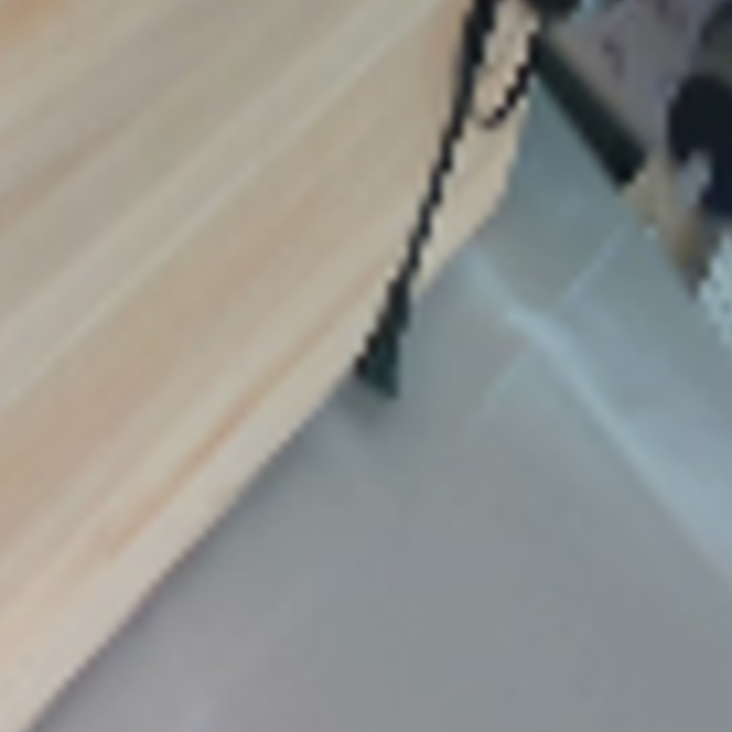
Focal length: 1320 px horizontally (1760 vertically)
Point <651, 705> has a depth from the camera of 74 cm.
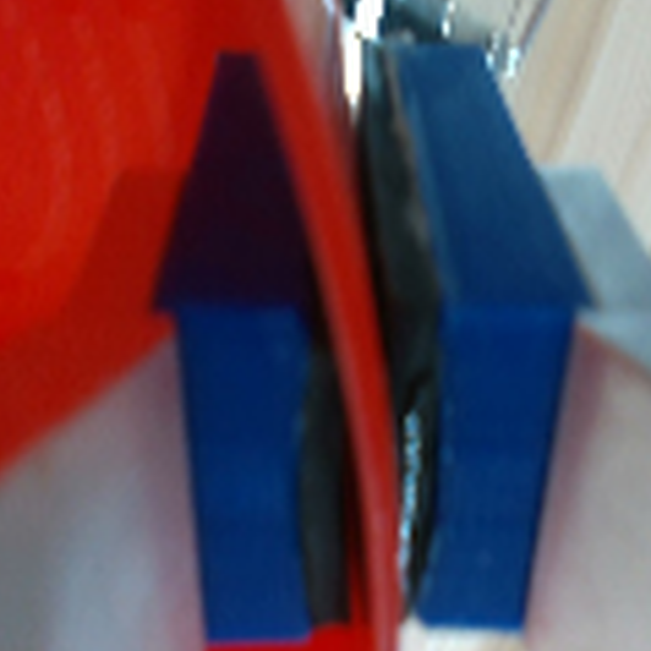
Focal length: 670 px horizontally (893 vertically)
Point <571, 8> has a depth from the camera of 29 cm.
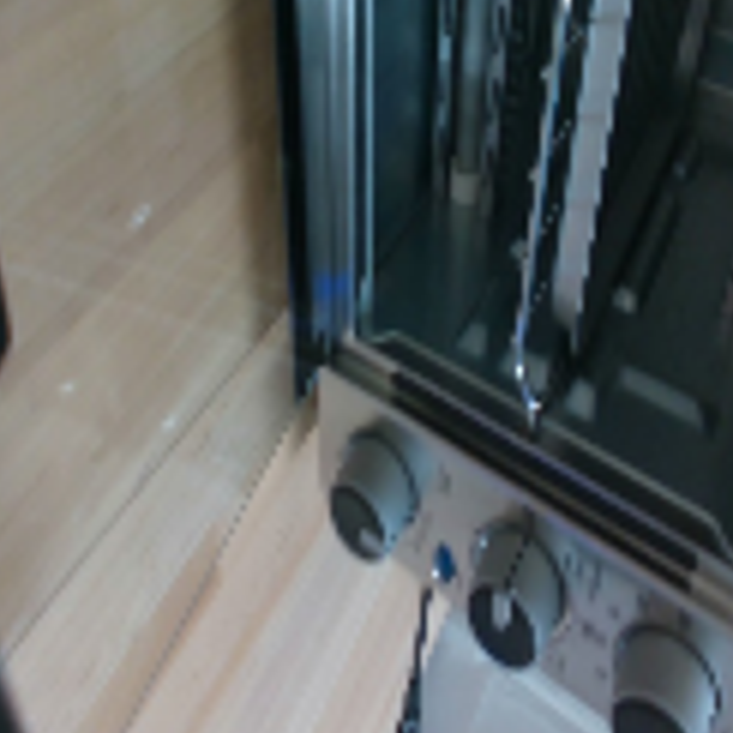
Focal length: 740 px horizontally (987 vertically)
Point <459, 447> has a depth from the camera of 29 cm.
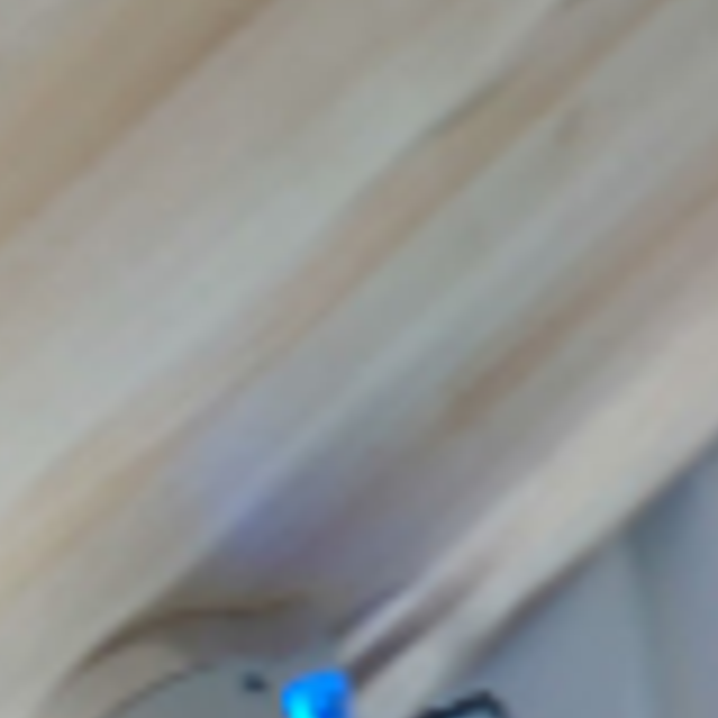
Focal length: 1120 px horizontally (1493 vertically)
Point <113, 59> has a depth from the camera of 33 cm.
